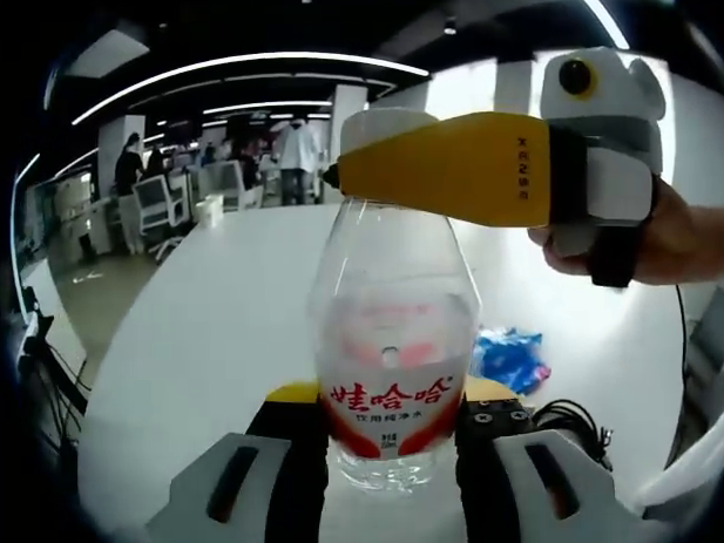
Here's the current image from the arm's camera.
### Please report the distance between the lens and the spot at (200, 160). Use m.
2.470 metres.

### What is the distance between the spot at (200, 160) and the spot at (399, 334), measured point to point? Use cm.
351.3 centimetres.

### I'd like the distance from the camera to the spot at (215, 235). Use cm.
63.3 centimetres.

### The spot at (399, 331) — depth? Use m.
0.067 metres.

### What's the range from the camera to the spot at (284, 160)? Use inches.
95.0 inches.

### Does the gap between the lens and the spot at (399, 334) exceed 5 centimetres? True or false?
True.

